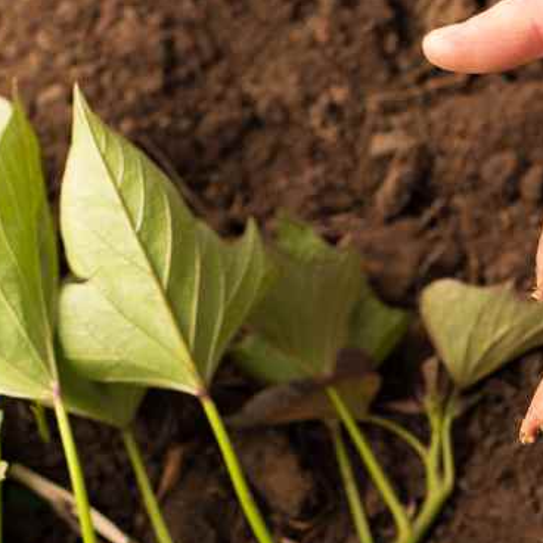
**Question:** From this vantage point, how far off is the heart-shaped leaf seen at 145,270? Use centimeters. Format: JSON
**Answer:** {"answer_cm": 73.8}

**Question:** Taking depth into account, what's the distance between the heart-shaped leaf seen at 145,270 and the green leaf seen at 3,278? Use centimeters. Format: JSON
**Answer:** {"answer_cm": 4.7}

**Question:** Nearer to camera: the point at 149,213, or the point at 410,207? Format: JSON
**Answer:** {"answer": "point at 149,213"}

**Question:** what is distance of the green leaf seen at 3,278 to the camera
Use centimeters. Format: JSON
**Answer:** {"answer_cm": 72.3}

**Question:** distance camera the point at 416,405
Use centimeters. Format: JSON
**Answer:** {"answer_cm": 81.6}

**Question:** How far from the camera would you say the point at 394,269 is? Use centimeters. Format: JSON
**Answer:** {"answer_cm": 83.9}

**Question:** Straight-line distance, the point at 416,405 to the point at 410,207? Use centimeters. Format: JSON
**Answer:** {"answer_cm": 9.3}

